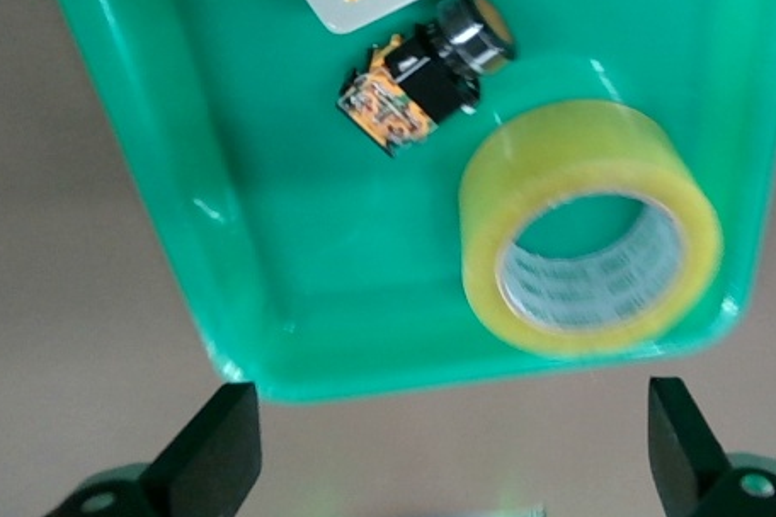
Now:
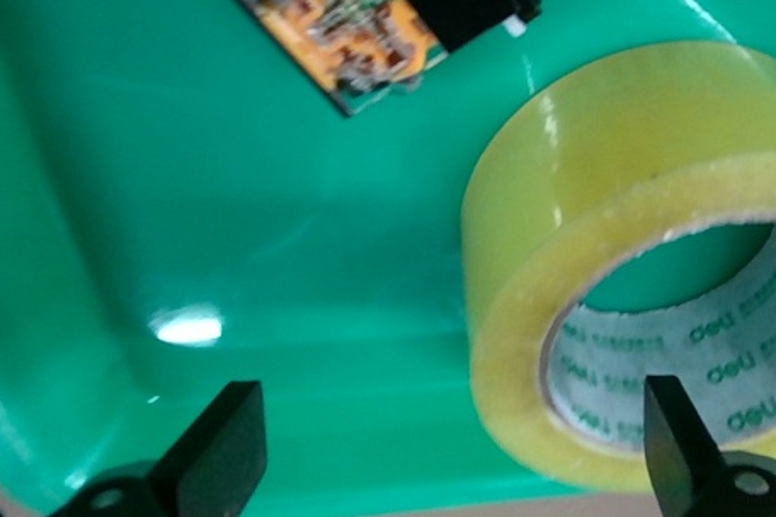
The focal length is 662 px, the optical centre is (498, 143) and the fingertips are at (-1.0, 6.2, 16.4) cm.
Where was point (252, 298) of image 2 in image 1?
[345, 260]
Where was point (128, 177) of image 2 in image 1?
[280, 197]
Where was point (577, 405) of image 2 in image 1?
[527, 304]
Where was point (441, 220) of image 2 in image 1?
[447, 206]
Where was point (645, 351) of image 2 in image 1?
[575, 278]
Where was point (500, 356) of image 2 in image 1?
[475, 270]
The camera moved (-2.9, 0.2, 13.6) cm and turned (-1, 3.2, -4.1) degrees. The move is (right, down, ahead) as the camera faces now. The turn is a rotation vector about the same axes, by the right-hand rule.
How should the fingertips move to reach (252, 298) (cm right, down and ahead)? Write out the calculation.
Same point in image 1: (345, 260)
Lens distortion: small
With the camera's turn undone = (345, 260) rotated by (1, -3.2, 4.1) degrees = (298, 237)
Disparity in y = 237 - 298 = -61 px
Pixels from centre = 237 - 143 = 94 px
Depth = (focal length * move down - pixels from centre * move ahead) / disparity = (662 * 0.2 - 94 * 13.6) / (-61) = (132.4 - 1278.4) / (-61) = -1146 / (-61) = 18.8 cm
Right of the camera = (x - centre x) * depth / focal length = (252 - 498) * 18.8 / 662 = -7.0 cm
Down from the camera = (y - centre y) * depth / focal length = (298 - 143) * 18.8 / 662 = 4.4 cm
Offset = (right, down, depth) - fingertips = (-7.0, 4.4, 18.8) - (-1.0, 6.2, 16.4) = (-6.0, -1.8, 2.4) cm
Between the fingers? no
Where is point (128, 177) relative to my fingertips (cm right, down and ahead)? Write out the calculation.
Same point in image 1: (280, 197)
Lens distortion: small
With the camera's turn undone = (280, 197) rotated by (1, -3.2, 4.1) degrees = (236, 169)
Disparity in x = 236 - 128 = 108 px
Pixels from centre = 236 - 498 = -262 px
Depth = (focal length * move right - pixels from centre * move ahead) / disparity = (662 * (-2.9) - (-262) * 13.6) / 108 = (-1919.8 - (-3563.2)) / 108 = 1643.4 / 108 = 15.2 cm
Right of the camera = (x - centre x) * depth / focal length = (128 - 498) * 15.2 / 662 = -8.5 cm
Down from the camera = (y - centre y) * depth / focal length = (177 - 143) * 15.2 / 662 = 0.8 cm
Offset = (right, down, depth) - fingertips = (-8.5, 0.8, 15.2) - (-1.0, 6.2, 16.4) = (-7.5, -5.4, -1.2) cm
Between the fingers? no
